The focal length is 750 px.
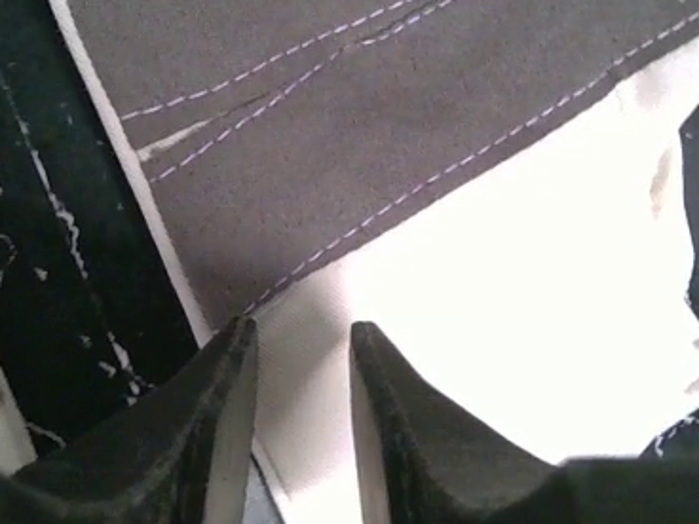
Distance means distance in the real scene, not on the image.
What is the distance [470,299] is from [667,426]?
0.077 m

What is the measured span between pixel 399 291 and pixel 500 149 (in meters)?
0.038

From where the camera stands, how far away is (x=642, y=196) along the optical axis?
18.5 cm

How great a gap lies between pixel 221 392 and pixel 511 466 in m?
0.044

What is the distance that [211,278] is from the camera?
147 mm

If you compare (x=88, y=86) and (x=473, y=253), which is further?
(x=473, y=253)

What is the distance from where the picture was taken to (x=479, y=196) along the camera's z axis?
0.166m

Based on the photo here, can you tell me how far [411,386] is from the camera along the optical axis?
107 millimetres

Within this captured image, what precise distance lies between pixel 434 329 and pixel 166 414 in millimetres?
87

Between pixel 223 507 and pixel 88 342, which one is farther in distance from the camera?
pixel 88 342

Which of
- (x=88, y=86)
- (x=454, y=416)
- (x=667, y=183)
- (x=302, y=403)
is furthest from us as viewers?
(x=667, y=183)

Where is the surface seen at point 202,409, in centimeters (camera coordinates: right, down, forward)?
(-1.9, 1.9, 9.6)

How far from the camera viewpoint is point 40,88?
0.426 feet

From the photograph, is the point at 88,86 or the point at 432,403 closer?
the point at 432,403

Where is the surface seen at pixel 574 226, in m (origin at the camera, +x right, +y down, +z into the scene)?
(0.053, -0.008, 0.179)

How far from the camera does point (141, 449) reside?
8.2 centimetres

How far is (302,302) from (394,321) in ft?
0.073

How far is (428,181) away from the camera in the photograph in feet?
0.525

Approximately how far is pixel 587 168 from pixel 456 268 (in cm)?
4.0

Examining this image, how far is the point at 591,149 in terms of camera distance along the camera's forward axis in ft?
0.573

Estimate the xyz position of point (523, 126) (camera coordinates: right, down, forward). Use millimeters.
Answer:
(38, -30, 166)

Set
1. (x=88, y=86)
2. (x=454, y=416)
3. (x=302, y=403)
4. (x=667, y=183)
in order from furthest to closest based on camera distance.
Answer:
(x=667, y=183), (x=302, y=403), (x=88, y=86), (x=454, y=416)

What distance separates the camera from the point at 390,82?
155 mm
